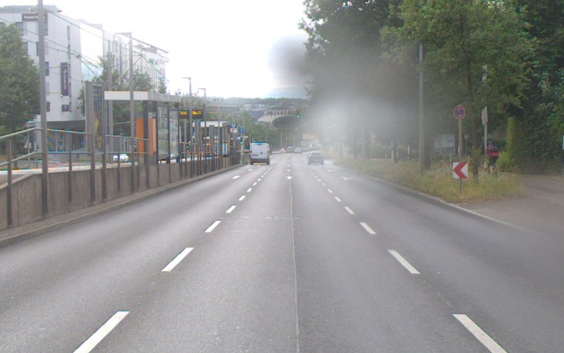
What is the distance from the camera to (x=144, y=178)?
32326mm

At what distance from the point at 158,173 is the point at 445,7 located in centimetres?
1305

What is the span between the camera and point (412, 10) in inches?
1194

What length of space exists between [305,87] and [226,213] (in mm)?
50993

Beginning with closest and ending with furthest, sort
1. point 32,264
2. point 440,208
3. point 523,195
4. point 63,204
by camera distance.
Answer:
point 32,264
point 63,204
point 440,208
point 523,195

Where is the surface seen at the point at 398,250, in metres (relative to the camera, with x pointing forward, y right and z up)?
(14.53, 1.89, -1.14)

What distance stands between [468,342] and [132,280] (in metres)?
4.79

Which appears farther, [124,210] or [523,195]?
[523,195]

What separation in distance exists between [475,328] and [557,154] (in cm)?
3643

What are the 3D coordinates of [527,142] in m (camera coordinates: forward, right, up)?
(45.72, 12.66, 1.66)

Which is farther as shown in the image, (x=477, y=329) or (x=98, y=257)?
(x=98, y=257)

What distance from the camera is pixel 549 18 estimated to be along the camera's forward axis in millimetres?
43082

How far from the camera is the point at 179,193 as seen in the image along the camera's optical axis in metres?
32.7

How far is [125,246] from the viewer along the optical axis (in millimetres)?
14880

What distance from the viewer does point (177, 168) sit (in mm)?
42170

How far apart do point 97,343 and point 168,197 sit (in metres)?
23.7

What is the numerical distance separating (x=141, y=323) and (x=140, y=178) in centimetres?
2338

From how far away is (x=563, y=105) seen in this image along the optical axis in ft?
137

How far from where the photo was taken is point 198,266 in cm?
1224

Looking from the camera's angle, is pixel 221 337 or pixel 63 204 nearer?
pixel 221 337

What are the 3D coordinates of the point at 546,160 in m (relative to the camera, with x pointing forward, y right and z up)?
(44.29, 13.20, 0.74)

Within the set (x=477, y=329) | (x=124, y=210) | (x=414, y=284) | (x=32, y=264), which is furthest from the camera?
(x=124, y=210)

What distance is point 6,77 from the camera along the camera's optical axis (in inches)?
2988
